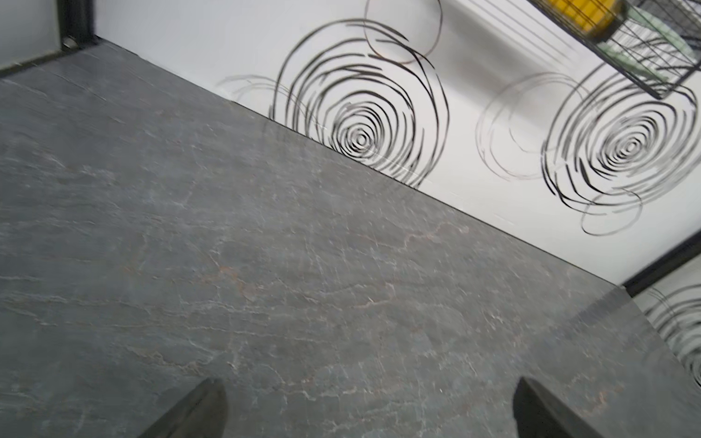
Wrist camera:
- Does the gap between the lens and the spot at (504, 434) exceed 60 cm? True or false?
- false
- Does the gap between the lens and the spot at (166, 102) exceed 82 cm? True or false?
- false
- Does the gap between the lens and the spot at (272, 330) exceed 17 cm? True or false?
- true
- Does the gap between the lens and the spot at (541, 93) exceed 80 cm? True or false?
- false
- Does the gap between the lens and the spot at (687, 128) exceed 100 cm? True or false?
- false
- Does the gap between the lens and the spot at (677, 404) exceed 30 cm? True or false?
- true
